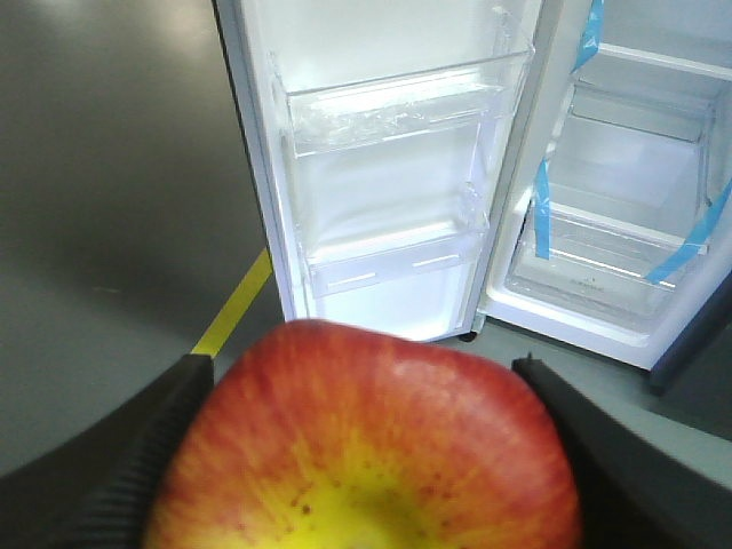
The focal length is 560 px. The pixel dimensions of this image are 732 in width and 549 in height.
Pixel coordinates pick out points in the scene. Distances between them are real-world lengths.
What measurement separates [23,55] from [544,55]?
6.705 ft

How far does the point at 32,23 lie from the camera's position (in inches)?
87.03

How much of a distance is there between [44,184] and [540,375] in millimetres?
1801

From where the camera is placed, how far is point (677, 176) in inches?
49.61

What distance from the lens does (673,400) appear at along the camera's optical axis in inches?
43.48

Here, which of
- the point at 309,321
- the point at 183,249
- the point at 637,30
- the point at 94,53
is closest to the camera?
the point at 309,321

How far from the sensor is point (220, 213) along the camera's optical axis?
1.54 metres

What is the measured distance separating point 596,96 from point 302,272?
32.73 inches

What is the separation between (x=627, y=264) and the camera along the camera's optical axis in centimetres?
105.7

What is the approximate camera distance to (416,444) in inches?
3.37

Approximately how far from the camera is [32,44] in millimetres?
2111

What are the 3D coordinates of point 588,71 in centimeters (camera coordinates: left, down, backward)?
(-49.1, -40.7, -125.8)

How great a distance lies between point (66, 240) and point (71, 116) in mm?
555

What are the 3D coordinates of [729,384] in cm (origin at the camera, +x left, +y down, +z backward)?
(-63.9, 22.8, -100.3)

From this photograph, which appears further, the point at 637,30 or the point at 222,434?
the point at 637,30

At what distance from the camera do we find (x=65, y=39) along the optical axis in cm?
212.6

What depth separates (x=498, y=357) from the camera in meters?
1.25

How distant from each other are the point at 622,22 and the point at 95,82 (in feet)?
5.40

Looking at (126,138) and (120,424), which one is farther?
(126,138)

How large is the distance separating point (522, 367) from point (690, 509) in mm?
45

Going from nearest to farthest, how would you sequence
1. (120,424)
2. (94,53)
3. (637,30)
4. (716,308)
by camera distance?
(120,424) → (716,308) → (637,30) → (94,53)

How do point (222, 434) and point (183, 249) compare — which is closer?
point (222, 434)

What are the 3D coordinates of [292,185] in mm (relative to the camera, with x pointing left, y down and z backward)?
(96, -91, -737)
